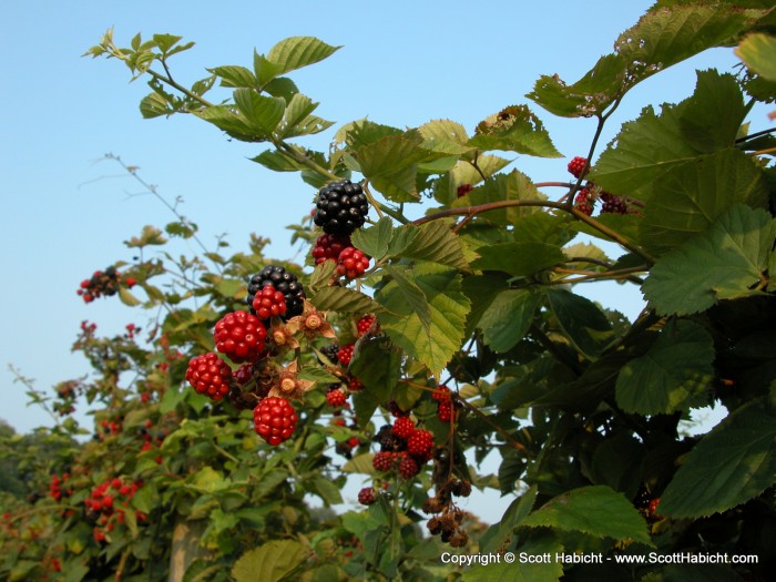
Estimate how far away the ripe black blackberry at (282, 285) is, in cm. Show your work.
Edge pixels: (247, 292), (305, 292)
True size ≈ 2.1 cm
Apparent size = 305 - 247 = 58 px
Focal length ≈ 910 px
Distance from the camera = focal length · true size / apparent size = 910 · 2.1 / 58 = 32.9 cm
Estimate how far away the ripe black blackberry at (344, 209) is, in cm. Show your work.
Edge pixels: (343, 180), (343, 238)
True size ≈ 2.3 cm
Apparent size = 238 - 180 = 58 px
Distance from the camera = focal length · true size / apparent size = 910 · 2.3 / 58 = 36.1 cm
